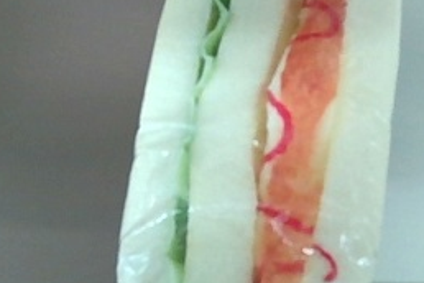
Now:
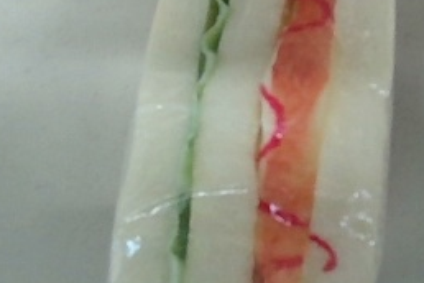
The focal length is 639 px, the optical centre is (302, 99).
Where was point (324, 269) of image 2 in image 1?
moved
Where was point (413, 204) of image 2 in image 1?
out of view
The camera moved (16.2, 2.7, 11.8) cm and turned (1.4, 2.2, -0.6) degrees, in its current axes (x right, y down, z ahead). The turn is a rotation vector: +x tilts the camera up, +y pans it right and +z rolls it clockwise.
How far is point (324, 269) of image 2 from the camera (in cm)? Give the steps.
Same point in image 1: it moved, so can't triangulate
Depth ~ 10.7 cm
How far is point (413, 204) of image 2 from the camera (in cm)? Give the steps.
Same point in image 1: out of view, so can't triangulate
Depth ~ 20.2 cm
